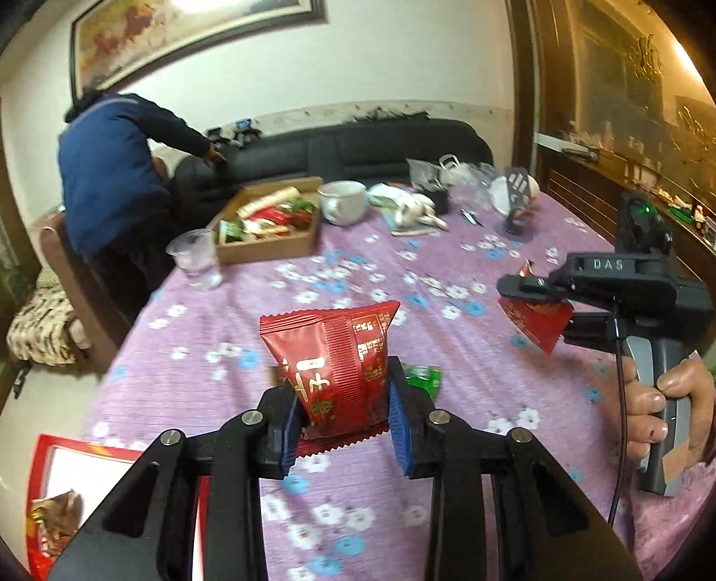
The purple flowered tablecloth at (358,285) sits 35.5 centimeters from the camera.
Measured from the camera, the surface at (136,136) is 62.1 centimeters away.
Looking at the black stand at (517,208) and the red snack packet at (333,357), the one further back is the black stand.
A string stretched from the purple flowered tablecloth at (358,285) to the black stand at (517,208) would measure 33.0 centimeters.
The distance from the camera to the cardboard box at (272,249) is 41.4 centimeters.
